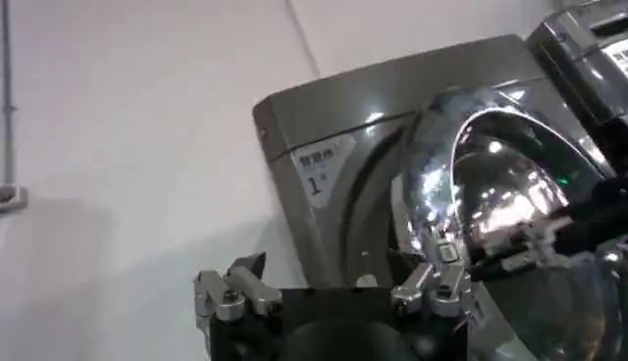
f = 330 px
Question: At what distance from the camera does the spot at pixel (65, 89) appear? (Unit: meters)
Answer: 1.49

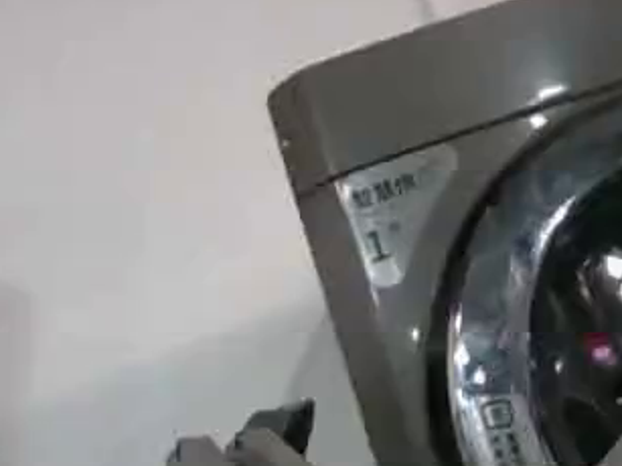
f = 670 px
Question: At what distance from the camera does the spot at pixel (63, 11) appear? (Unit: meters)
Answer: 1.77

